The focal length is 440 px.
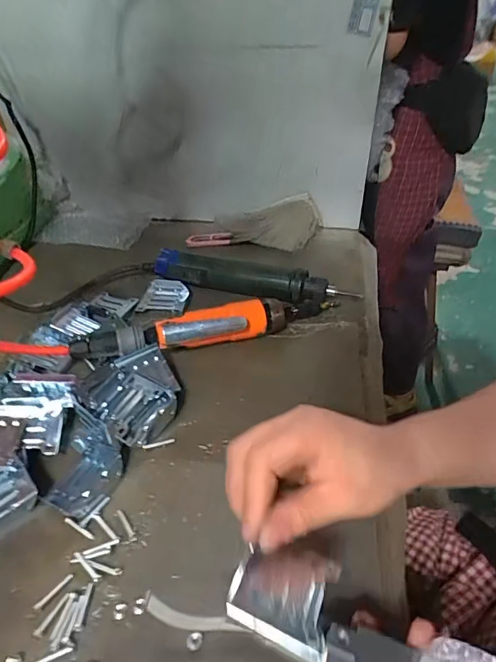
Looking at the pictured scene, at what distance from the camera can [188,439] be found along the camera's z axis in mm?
394

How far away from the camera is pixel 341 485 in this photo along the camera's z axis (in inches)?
9.49

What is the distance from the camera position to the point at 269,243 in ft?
2.106

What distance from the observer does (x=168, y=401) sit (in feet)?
1.328

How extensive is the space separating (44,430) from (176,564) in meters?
0.168

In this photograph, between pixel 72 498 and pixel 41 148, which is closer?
pixel 72 498

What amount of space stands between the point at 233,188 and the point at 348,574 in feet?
2.355

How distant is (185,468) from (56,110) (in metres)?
0.547

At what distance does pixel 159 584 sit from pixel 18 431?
0.179 metres

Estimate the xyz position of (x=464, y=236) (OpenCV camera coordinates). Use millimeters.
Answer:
(538, -235, 1101)

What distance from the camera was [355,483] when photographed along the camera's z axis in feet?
0.800

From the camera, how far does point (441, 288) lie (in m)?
1.729

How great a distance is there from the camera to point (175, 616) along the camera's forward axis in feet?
0.756

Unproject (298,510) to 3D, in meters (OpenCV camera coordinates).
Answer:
(0.027, 0.095, 0.234)

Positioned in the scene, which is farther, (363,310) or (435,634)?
(363,310)

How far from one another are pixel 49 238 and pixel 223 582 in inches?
23.07

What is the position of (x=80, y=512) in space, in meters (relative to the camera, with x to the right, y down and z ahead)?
(-0.130, 0.141, 0.344)

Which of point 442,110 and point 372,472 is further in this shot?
point 442,110

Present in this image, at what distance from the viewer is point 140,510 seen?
0.343 m

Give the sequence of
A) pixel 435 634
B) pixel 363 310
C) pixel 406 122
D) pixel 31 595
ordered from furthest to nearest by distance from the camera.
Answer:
pixel 406 122 → pixel 363 310 → pixel 31 595 → pixel 435 634

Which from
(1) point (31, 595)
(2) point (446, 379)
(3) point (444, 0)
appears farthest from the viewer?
(2) point (446, 379)

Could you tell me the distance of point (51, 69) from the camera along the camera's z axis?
0.593 m

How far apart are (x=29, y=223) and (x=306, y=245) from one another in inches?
16.28
